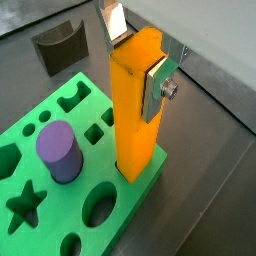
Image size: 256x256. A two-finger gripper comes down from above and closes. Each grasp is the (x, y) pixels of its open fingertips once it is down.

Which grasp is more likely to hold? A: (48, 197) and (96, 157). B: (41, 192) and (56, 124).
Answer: B

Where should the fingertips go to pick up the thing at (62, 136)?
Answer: [[39, 174], [83, 137]]

